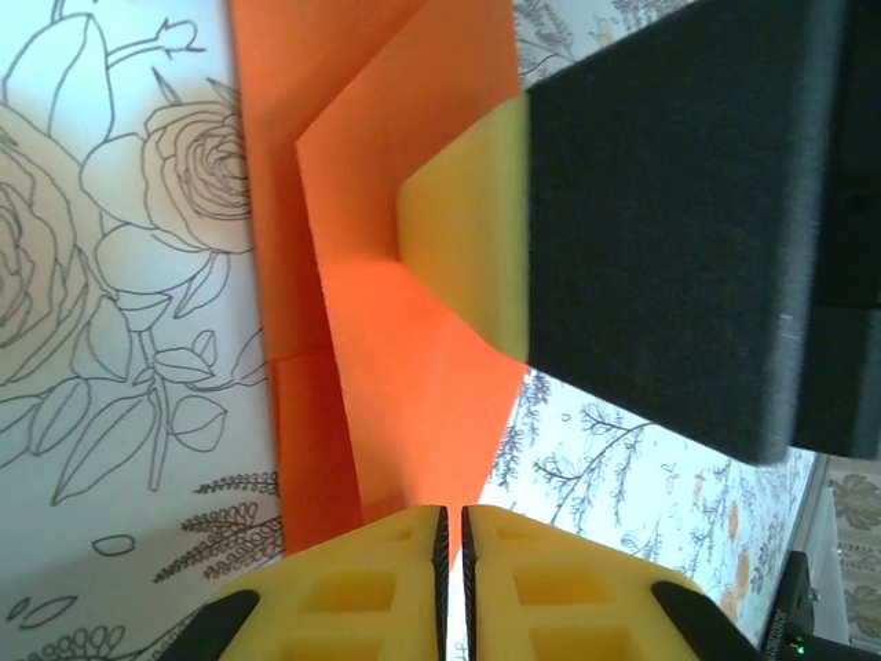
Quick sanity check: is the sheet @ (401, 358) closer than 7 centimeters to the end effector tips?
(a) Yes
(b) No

a

